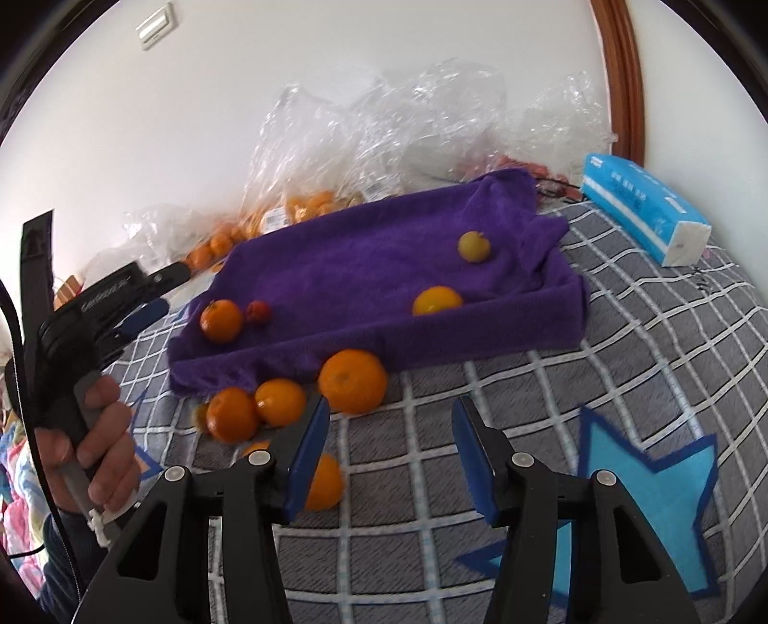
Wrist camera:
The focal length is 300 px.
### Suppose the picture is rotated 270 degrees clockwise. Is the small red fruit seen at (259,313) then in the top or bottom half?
bottom

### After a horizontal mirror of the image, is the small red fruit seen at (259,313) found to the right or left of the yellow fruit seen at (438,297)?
right

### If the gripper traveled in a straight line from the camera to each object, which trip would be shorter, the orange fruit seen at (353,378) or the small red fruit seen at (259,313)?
the orange fruit

